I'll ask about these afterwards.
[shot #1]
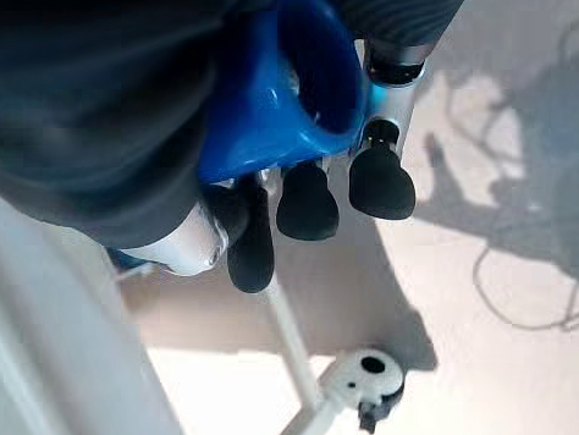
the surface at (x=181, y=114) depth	6.4 cm
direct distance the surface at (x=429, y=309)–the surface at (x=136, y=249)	59.6 cm
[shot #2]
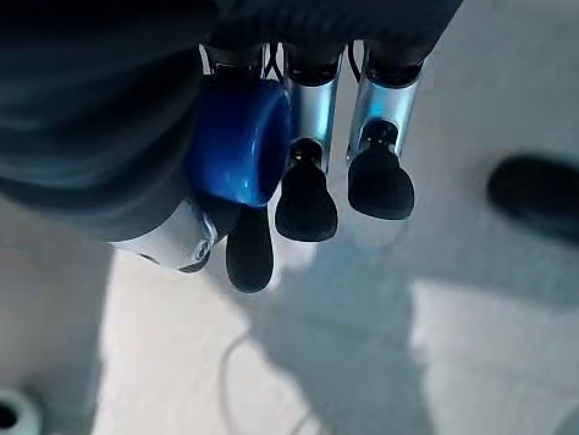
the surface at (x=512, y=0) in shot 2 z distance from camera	41.2 cm
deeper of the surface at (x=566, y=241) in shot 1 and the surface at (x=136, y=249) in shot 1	the surface at (x=566, y=241) in shot 1
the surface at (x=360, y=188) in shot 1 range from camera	12.6 cm
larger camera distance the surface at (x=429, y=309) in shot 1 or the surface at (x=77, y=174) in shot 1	the surface at (x=429, y=309) in shot 1
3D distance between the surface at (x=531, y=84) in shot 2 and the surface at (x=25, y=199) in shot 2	46.6 cm
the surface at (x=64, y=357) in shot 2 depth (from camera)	44.6 cm
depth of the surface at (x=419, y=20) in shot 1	9.2 cm
